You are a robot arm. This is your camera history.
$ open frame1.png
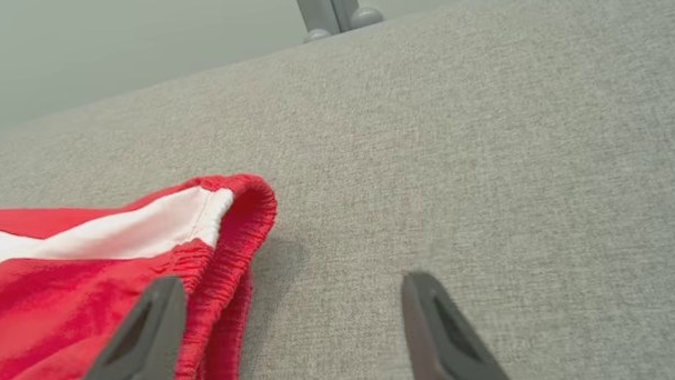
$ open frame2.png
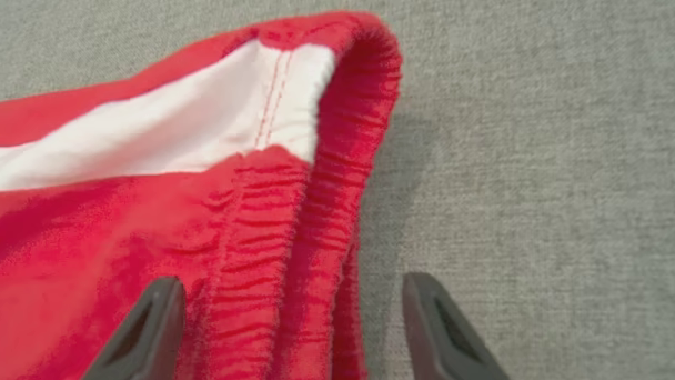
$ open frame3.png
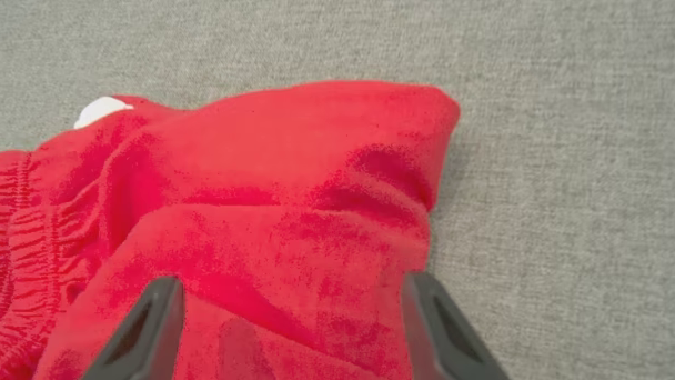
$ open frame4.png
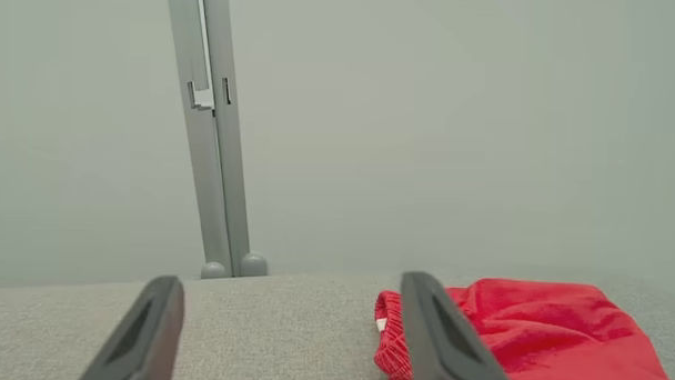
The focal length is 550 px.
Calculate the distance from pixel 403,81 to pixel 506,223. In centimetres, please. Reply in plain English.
Best guess: 25.1 cm.
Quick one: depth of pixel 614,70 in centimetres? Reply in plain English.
Its depth is about 74.7 cm.
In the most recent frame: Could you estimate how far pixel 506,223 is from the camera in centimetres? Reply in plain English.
Its depth is about 80.0 cm.
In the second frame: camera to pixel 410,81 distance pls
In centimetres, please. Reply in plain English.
Maybe 15.3 cm.
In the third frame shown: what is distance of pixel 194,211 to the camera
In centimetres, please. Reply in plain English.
13.3 cm or so.
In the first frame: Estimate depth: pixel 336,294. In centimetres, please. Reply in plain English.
The depth is 19.9 cm.
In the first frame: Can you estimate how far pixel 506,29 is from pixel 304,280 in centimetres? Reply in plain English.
I get 18.5 cm.
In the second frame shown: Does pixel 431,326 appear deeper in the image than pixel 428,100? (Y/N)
N.
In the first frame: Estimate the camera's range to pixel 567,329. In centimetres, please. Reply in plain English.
Around 16.9 cm.
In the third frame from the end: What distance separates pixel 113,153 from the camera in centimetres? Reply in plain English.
It's roughly 13.8 cm from the lens.
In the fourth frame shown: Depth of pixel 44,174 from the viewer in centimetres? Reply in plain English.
About 70.7 cm.
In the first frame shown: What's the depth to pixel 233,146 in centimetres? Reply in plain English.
About 29.3 cm.
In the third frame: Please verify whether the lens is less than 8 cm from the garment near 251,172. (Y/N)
N.
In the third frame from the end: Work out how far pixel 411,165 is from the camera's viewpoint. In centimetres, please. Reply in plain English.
I'd estimate 14.1 cm.
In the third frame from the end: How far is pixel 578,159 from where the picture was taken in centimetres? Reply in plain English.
I'd say 12.8 cm.
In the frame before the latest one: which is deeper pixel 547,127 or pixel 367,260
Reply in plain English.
Pixel 547,127 is deeper.
